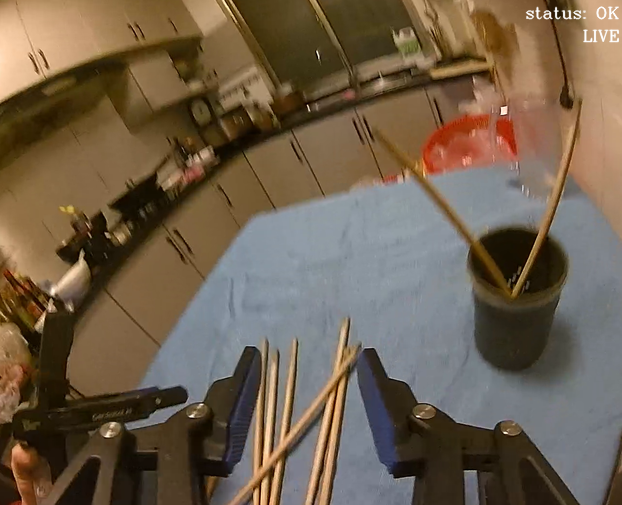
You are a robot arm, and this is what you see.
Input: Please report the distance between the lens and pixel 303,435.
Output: 237 millimeters
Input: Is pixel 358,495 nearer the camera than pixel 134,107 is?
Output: Yep
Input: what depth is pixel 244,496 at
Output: 197 millimeters
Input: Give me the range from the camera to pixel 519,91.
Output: 714 millimeters
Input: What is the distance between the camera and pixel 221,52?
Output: 1737 millimeters
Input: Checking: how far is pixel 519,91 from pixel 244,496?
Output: 1210 millimeters
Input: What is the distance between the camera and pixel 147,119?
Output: 1482 millimeters
